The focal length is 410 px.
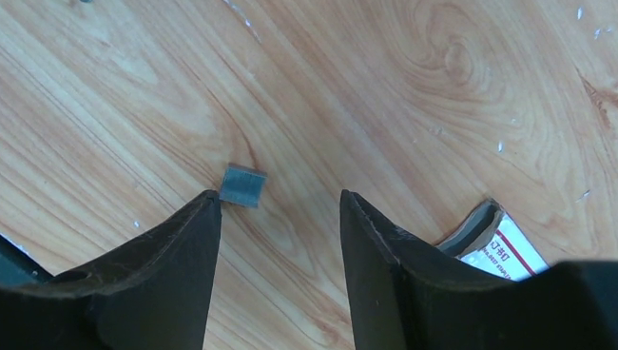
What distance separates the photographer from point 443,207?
0.549 ft

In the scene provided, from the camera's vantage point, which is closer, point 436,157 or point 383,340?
point 383,340

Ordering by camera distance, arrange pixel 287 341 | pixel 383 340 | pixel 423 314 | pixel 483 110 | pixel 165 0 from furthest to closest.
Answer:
pixel 287 341
pixel 483 110
pixel 165 0
pixel 383 340
pixel 423 314

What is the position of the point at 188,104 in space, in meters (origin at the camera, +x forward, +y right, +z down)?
(0.138, -0.042, -0.025)

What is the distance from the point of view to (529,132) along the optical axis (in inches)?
6.39

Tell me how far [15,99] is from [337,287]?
13.8cm

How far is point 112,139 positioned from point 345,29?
0.089 metres

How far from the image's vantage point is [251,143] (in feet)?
0.478

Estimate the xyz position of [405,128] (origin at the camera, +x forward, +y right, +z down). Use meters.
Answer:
(0.154, 0.036, -0.017)

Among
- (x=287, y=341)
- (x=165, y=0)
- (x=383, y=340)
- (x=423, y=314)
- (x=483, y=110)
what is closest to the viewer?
(x=423, y=314)

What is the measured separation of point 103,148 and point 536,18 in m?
0.161

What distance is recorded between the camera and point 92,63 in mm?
128

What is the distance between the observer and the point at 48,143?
0.134 metres

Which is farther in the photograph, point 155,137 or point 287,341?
point 287,341

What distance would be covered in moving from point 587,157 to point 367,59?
0.101m

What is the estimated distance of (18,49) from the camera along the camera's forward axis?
0.123 m

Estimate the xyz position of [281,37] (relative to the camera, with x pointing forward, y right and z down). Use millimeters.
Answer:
(136, -9, -47)

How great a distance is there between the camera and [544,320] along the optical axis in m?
0.041

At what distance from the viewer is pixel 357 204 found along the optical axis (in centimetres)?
12.8

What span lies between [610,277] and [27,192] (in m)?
0.162

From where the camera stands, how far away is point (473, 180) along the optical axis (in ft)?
0.542

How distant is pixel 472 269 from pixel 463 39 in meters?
0.094

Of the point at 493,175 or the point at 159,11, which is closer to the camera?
the point at 159,11
